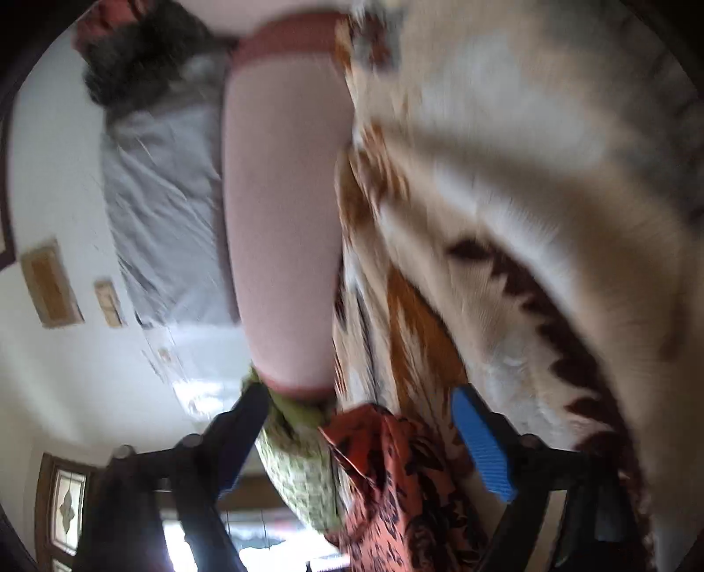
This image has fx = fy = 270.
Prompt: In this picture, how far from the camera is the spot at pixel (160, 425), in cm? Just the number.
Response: 99.5

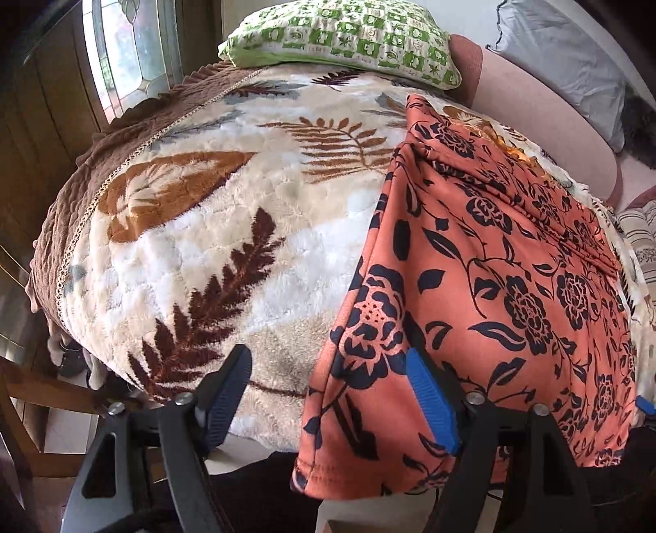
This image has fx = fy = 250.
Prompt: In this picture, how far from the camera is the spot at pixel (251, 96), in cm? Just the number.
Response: 30.6

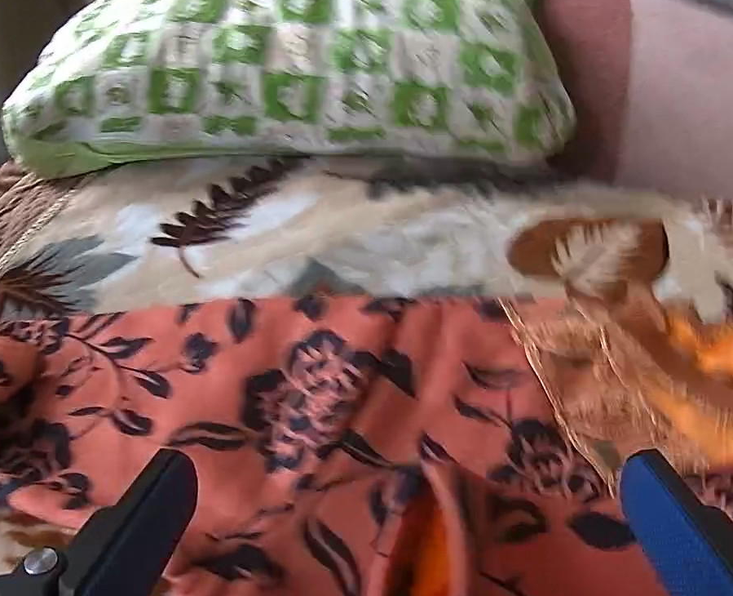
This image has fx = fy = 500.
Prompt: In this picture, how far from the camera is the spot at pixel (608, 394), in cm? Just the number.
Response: 23.6

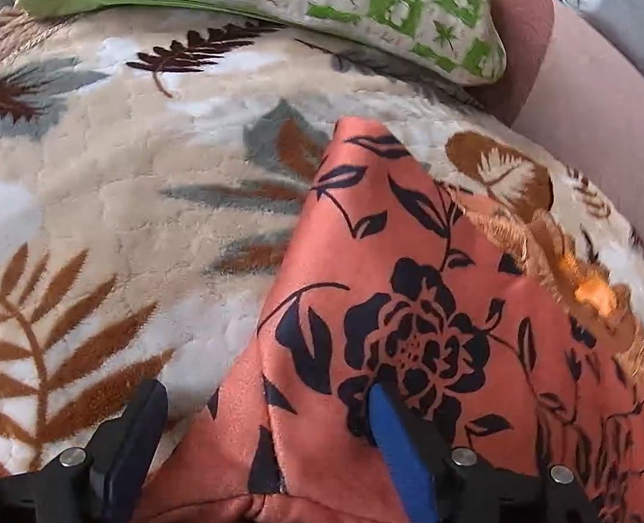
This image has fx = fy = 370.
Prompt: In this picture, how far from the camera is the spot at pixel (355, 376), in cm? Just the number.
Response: 11.9

